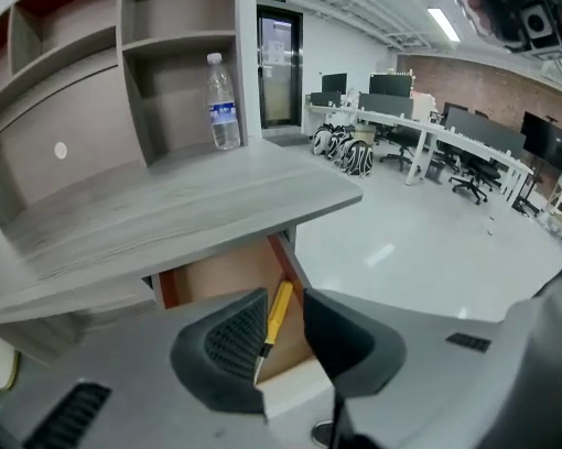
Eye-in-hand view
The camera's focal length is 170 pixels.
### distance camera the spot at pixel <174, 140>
0.372 m.

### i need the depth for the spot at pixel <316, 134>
2.374 m.

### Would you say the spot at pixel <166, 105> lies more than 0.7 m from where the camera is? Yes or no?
No.

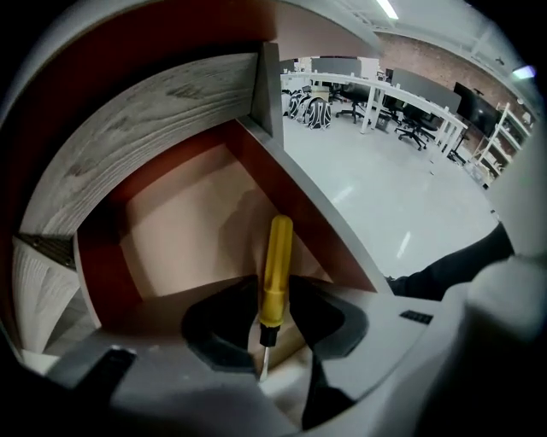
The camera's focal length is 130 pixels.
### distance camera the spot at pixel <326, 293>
0.067 m.

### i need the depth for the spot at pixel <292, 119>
1.821 m.

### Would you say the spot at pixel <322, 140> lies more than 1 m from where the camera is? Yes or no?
Yes.

